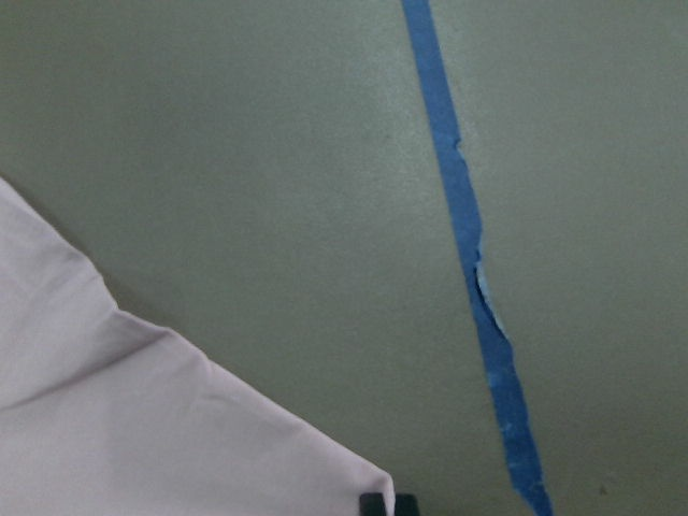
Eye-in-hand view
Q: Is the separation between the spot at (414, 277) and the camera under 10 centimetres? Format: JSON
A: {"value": false}
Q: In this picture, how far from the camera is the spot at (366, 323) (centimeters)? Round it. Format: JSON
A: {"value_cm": 17}
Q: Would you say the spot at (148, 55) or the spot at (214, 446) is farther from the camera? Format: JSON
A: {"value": "spot at (148, 55)"}
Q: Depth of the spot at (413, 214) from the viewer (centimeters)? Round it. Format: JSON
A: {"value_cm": 18}
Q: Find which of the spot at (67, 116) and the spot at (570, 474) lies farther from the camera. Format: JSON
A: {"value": "spot at (67, 116)"}
